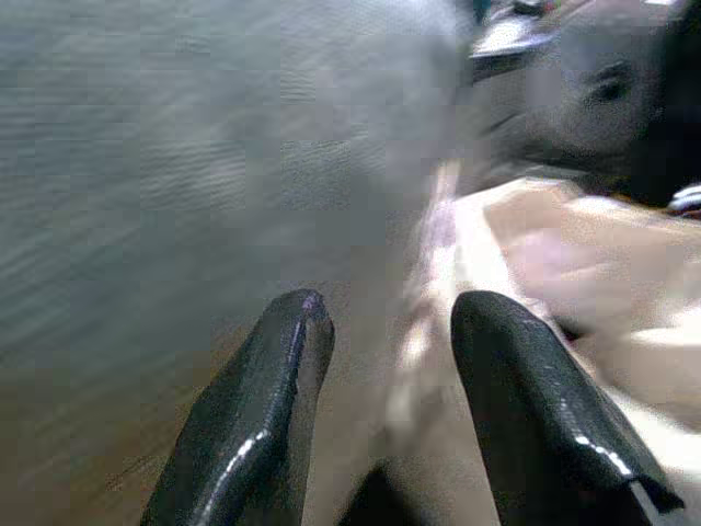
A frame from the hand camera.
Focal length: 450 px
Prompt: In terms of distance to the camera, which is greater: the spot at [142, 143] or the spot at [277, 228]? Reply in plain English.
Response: The more distant is the spot at [277, 228].

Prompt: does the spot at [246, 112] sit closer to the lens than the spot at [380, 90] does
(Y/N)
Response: Y.

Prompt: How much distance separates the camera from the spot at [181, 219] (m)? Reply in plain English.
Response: It's 0.093 m away.

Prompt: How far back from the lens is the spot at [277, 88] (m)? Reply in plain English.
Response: It's 0.113 m away.

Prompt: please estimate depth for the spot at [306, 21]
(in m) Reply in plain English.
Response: Roughly 0.122 m from the viewpoint.

